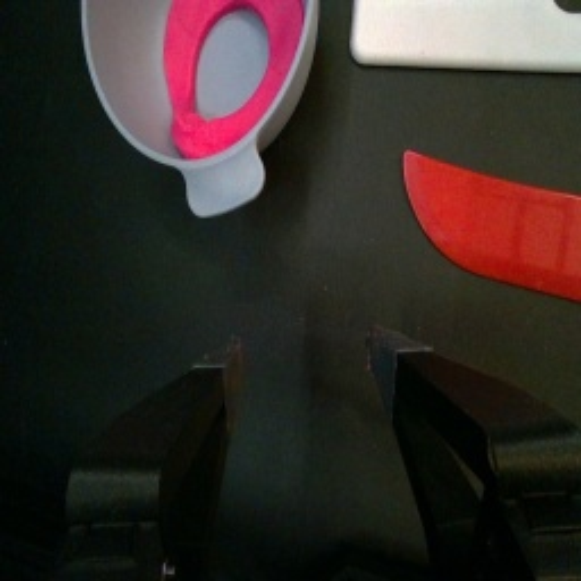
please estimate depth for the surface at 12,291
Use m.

Roughly 0.269 meters.

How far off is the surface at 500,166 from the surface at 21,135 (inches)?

Roughly 12.8 inches.

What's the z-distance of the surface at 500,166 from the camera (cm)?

Roughly 19.3 centimeters.

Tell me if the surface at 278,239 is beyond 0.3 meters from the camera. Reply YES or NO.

NO.

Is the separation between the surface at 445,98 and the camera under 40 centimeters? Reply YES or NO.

YES.

